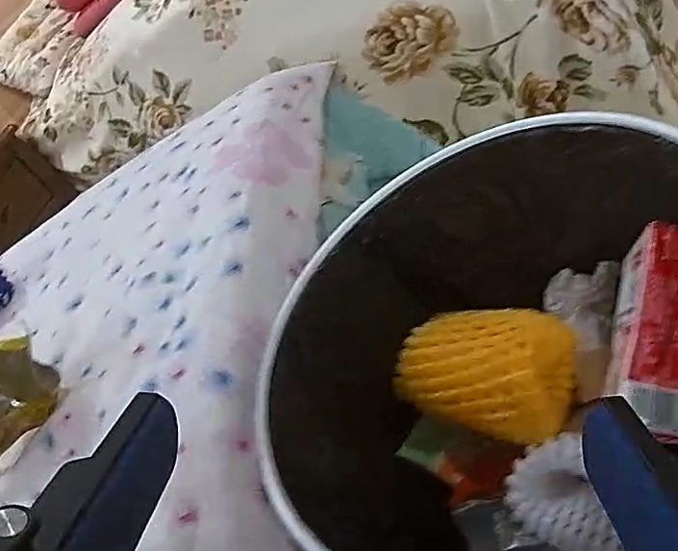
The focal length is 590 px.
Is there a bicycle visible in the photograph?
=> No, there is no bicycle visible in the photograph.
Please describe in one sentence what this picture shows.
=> The picture shows a dark-lined round bin holding a yellow foam net, a red-and-white carton and other discarded items, beside patterned fabrics and between two gripper fingers.
From the camera, how far is the red-and-white carton seen at x=666, y=326, in m?
=> 0.207 metres
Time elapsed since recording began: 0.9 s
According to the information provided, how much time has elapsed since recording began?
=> The time elapsed since recording began is 0.9 s.
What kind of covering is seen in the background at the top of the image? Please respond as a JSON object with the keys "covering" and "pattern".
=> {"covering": "fabric", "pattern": "floral"}
